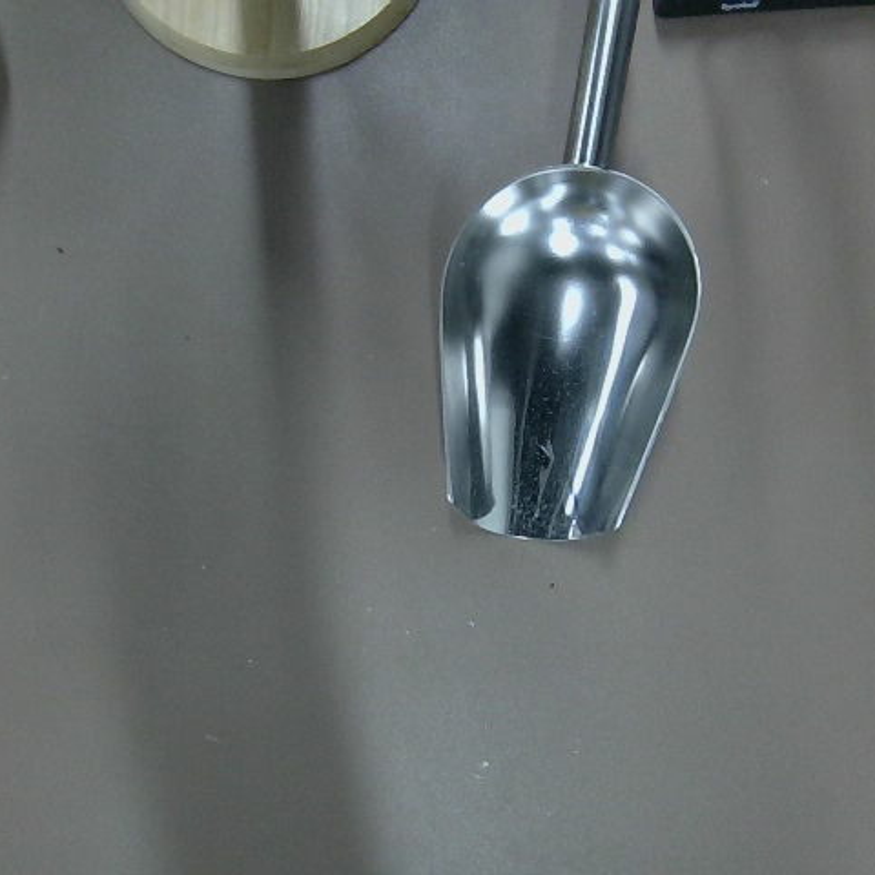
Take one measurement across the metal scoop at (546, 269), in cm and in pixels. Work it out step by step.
Real size ~ 9.6 cm
Endpoints: (445, 269), (697, 269)
Size in the image = 697 - 445 = 252 px
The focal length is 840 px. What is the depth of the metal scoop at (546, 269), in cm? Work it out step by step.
Depth = focal length * real size / size in the image = 840 * 9.6 / 252 = 32.0 cm
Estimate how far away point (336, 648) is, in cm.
35.6
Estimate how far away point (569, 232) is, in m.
0.32
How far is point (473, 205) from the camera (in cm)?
35.9
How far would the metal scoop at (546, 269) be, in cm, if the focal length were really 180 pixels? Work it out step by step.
Depth = focal length * real size / size in the image = 180 * 9.6 / 252 = 6.9 cm
